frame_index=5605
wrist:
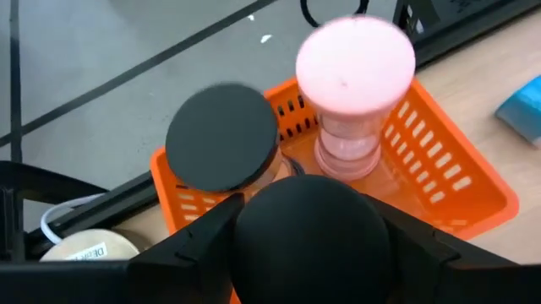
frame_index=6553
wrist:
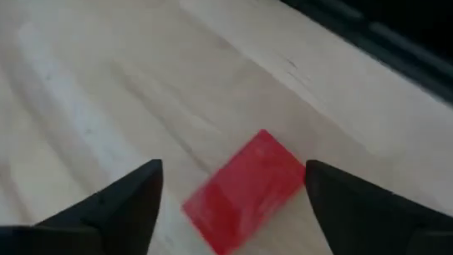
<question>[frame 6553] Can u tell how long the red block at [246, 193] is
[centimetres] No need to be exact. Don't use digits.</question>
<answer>Six centimetres</answer>
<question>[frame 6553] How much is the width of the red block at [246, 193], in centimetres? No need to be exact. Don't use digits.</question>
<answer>Three centimetres</answer>
